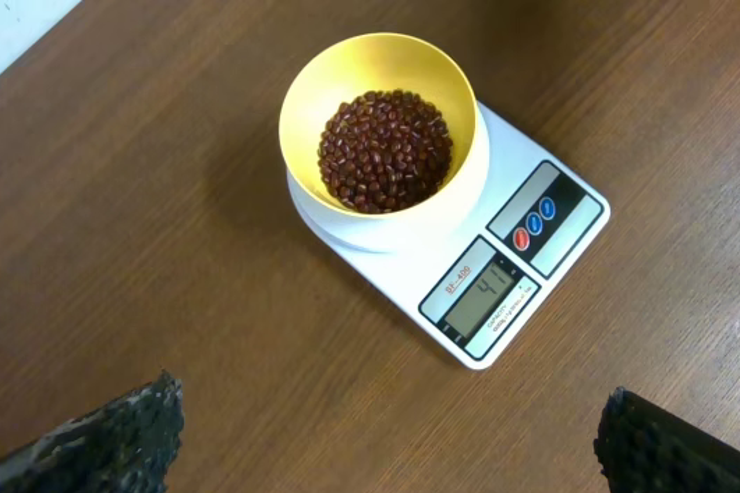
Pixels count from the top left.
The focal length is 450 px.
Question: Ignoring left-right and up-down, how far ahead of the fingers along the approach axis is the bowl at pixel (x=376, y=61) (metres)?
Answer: about 0.252 metres

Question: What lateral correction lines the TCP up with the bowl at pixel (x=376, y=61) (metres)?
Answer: left: 0.014 metres

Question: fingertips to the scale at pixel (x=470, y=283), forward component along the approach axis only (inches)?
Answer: about 7.8 inches

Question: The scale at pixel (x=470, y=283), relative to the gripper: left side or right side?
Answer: right

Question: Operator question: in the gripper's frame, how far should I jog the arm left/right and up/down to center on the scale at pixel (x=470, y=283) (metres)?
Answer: right: 0.049 metres / down: 0.083 metres

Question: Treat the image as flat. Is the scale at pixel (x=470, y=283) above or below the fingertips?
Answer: above

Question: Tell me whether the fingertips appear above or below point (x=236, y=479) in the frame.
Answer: above

